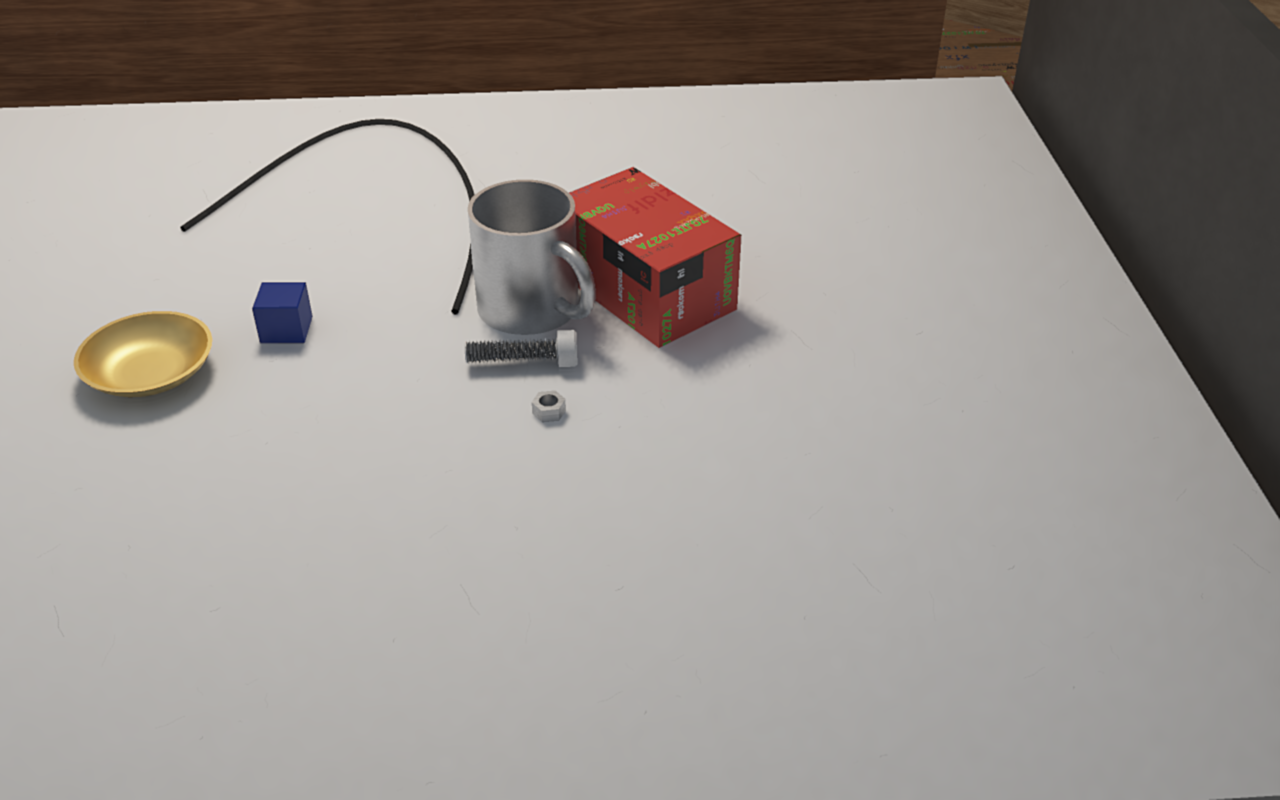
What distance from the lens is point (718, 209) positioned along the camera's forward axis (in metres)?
1.058

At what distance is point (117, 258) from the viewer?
1.003 m

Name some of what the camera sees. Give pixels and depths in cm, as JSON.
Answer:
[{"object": "bowl", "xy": [143, 353], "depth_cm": 90.6}]

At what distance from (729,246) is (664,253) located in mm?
49

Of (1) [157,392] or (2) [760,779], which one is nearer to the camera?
(2) [760,779]

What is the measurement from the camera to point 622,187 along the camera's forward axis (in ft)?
3.143

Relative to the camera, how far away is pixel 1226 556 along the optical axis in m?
0.765

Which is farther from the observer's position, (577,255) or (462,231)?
(462,231)

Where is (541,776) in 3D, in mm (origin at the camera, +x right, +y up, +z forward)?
(-49, -186, 650)

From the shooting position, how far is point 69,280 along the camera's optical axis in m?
0.981

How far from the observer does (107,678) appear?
2.285 ft

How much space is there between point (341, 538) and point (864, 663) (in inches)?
12.20

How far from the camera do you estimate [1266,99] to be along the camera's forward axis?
81.4 cm

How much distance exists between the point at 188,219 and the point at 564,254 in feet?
1.154

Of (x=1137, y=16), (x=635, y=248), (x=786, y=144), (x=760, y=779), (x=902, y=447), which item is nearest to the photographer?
(x=760, y=779)

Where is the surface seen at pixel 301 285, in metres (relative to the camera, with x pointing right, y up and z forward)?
(-0.236, 0.080, 0.921)

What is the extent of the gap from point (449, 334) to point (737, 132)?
36.8 centimetres

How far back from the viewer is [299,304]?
906 millimetres
